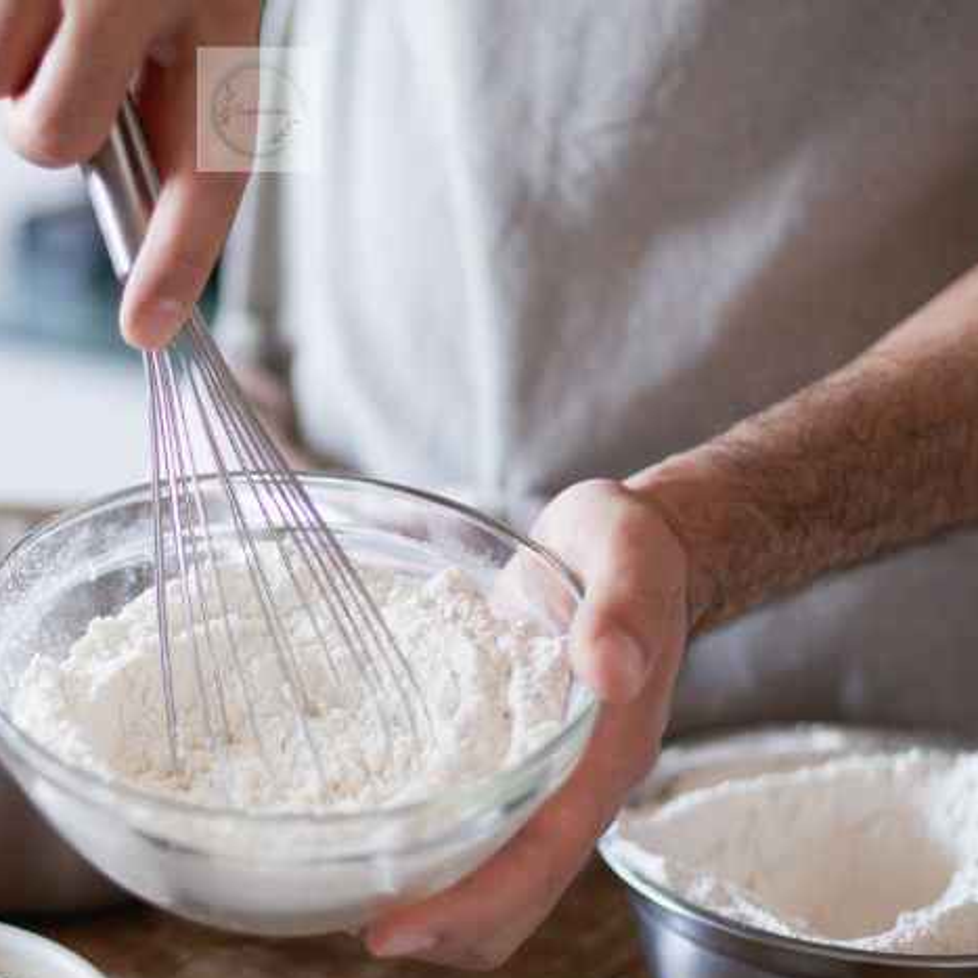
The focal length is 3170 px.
Quick one: depth of the glass mixing bowl at pixel x=241, y=840?
A: 66in
B: 18in
C: 34in
Answer:
C
Quick one: depth of the metal whisk?
A: 109in
B: 66in
C: 39in
D: 24in
Answer:
C
